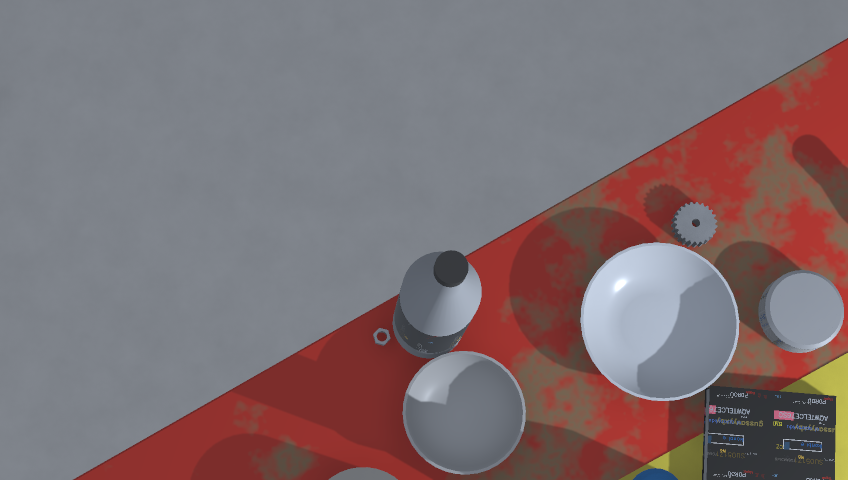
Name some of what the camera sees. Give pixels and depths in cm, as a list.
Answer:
- bottle [436, 303]: 147.6 cm
- bowl [659, 321]: 171.3 cm

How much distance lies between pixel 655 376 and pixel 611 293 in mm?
99

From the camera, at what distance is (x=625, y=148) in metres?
2.45

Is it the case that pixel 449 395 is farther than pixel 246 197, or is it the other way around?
pixel 246 197

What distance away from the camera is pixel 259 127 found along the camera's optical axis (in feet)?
7.93

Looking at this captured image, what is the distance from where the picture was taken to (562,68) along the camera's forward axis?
97.23 inches

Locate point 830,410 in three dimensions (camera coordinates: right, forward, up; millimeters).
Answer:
(426, 1685, -179)

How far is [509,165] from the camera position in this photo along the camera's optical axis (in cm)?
243.1

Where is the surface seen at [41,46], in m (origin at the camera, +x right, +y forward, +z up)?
(-0.577, 2.423, 0.292)

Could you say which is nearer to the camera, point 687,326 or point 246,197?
point 687,326

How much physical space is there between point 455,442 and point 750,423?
0.31 m

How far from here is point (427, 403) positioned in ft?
5.50

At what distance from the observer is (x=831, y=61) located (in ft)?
5.88

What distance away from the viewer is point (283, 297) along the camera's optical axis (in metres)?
2.37

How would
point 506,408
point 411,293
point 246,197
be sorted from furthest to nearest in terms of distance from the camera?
point 246,197
point 506,408
point 411,293

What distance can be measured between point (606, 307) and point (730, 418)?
173 mm

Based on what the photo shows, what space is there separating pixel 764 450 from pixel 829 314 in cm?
16.0

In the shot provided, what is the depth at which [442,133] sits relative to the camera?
2.44 m
